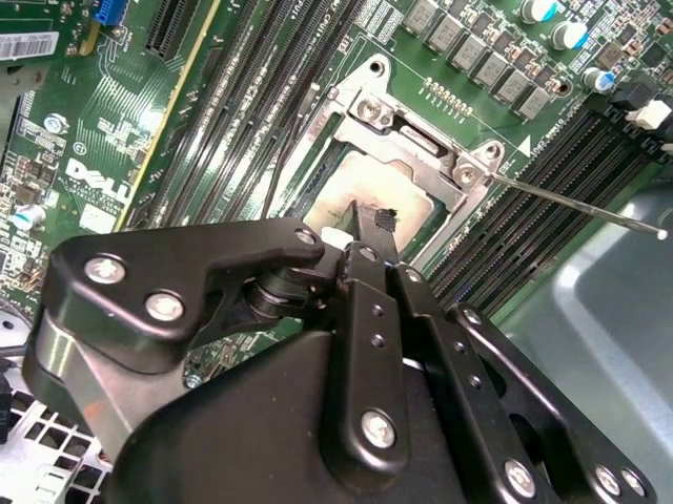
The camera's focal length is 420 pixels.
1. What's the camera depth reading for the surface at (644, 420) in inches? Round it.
5 inches.
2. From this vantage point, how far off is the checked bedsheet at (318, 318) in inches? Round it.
Not in the image.
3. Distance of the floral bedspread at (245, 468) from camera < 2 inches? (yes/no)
No floral bedspread visible.
